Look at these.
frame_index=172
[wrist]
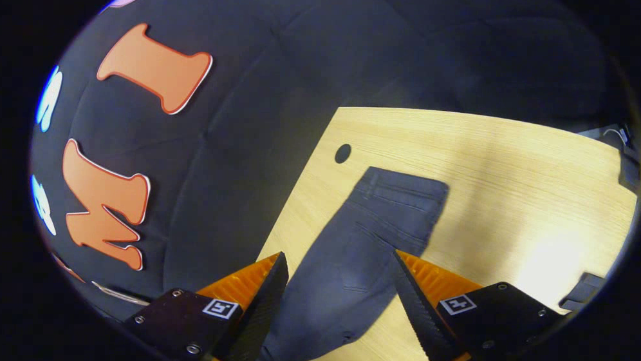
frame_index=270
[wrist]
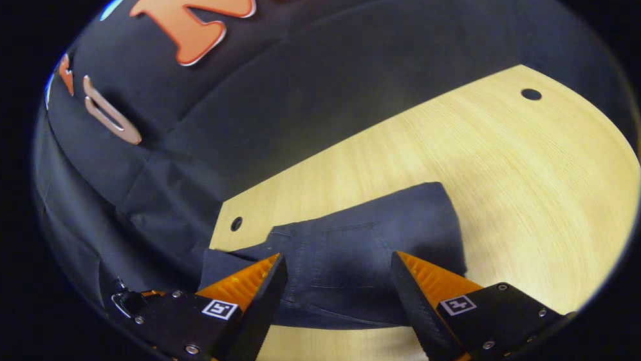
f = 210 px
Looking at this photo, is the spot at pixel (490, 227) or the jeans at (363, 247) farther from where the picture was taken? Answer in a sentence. The jeans at (363, 247) are the more distant one.
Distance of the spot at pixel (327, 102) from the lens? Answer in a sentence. The depth is 0.431 metres.
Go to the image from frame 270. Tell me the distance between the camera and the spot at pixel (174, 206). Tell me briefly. 0.647 metres, roughly.
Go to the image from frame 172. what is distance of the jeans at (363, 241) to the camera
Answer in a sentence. I'd estimate 0.344 metres.
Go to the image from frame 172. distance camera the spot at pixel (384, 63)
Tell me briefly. Looks like 0.528 metres.
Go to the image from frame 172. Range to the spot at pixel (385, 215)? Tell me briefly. Looks like 0.332 metres.
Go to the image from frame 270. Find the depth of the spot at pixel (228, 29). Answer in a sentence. I'd say 0.254 metres.
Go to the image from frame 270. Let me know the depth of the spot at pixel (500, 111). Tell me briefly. Roughly 0.280 metres from the viewpoint.
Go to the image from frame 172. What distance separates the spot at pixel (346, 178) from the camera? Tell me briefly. About 0.461 metres.
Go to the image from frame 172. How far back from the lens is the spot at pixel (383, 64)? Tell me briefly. Around 0.531 metres.
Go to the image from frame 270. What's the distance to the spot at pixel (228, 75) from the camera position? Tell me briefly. Maybe 0.343 metres.
